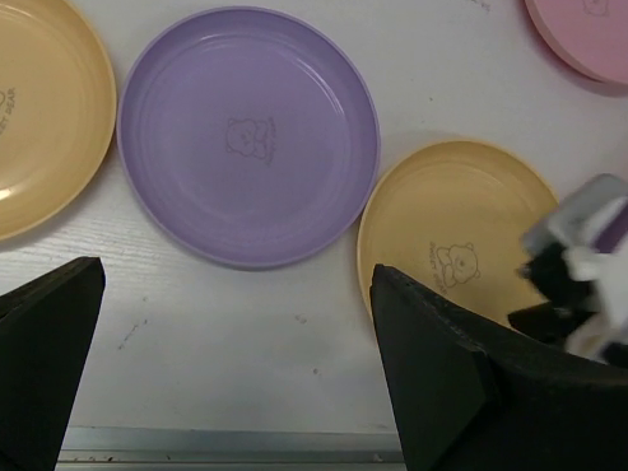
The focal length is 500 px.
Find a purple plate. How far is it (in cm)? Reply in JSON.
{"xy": [249, 124], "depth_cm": 39.5}
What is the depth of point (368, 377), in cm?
38.8
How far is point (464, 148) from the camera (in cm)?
41.6
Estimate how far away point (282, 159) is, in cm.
39.7
